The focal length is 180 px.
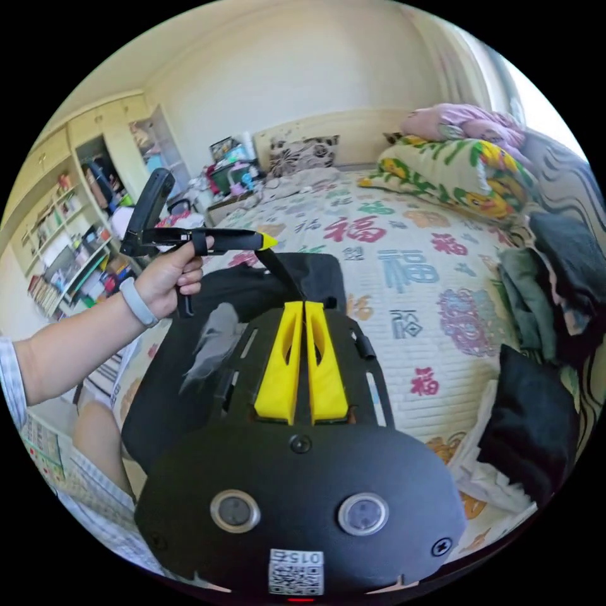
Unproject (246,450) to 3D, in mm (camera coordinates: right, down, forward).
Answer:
(-16, 43, 42)

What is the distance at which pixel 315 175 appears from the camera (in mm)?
1328

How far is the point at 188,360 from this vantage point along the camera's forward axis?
0.43 meters

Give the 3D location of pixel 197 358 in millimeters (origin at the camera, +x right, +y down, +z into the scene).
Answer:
(-281, 136, 424)

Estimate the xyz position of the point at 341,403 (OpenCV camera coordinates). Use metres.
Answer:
(0.015, 0.036, 0.061)

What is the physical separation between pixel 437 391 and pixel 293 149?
6.866 ft

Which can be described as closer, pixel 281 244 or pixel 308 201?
pixel 281 244

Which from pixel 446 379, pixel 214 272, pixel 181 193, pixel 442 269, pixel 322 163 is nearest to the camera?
pixel 446 379

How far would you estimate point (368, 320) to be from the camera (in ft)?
1.25

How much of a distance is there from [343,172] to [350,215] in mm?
1283

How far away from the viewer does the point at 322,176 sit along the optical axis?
1.30 metres

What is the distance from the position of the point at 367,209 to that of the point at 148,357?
1.14 m

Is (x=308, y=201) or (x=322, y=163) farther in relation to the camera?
(x=322, y=163)

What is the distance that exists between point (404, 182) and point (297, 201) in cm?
73.9

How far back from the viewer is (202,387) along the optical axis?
36.6 centimetres

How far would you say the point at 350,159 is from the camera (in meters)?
1.52

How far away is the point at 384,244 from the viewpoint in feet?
1.82

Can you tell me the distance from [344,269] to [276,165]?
67.64 inches

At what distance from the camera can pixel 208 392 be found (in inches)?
14.01

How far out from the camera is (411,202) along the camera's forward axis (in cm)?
77.7

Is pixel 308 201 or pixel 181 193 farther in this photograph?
pixel 181 193

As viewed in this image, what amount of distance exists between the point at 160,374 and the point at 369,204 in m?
1.16

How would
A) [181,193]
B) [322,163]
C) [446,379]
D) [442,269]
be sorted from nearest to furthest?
[446,379]
[442,269]
[322,163]
[181,193]
